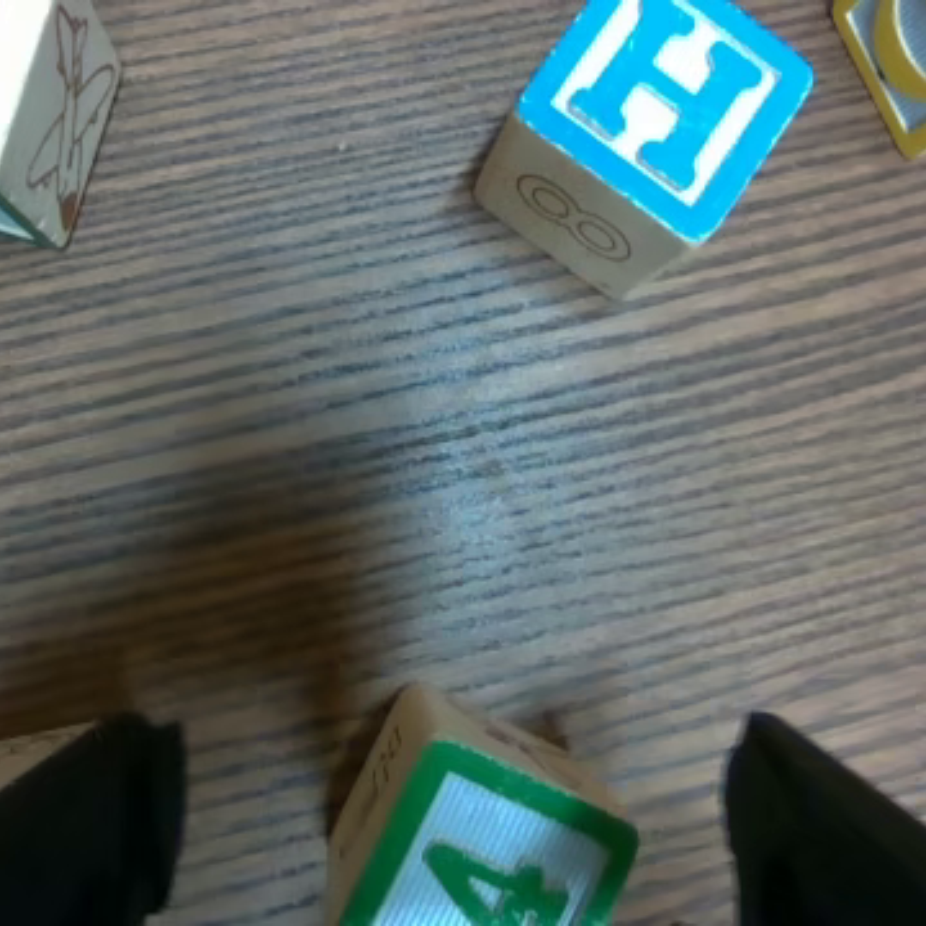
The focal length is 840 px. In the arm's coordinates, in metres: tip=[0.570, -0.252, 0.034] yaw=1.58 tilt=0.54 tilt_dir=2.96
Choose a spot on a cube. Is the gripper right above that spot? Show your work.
Cube: pixel (664, 93)
Spot straight below the gripper: (415, 756)
Offset right in the picture ≈ 0.031 m
Offset up in the picture ≈ 0.083 m
Picture right, in the arm's axes = (cos(yaw), sin(yaw)) = (cos(1.58), sin(1.58)) = (-0.009, 1.000)
Picture up, in the arm's axes = (-sin(yaw), cos(yaw)) = (-1.000, -0.009)
Move = offset right × picture right + offset up × picture up = 0.031 × (-0.009, 1.000) + 0.083 × (-1.000, -0.009) = (-0.083, 0.030) m
Goal = tip + move = (0.570, -0.252) + (-0.083, 0.030) = (0.487, -0.222) m
Distance to move = √((-0.083)² + 0.030²) = 0.088 m
Lined up (within 0.02 m)? 0.088 ≥ 0.02, so no
